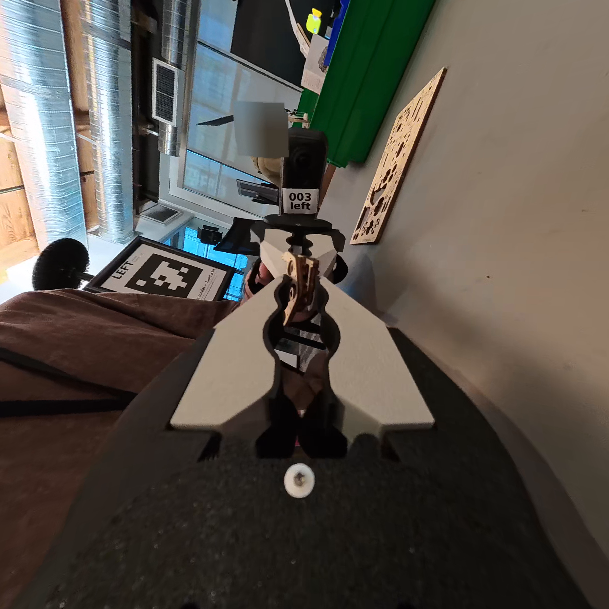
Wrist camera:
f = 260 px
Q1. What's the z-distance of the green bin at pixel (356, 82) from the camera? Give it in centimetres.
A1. Roughly 35.9 centimetres.

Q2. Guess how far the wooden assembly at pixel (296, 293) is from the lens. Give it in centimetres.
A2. Somewhere near 14.8 centimetres.

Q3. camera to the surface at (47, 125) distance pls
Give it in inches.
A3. Approximately 85.1 inches.

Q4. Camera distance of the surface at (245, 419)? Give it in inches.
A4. About 2.6 inches from the camera.

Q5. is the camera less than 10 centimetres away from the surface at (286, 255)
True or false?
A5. False.

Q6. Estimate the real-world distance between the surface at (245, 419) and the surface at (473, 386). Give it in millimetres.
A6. About 100 millimetres.

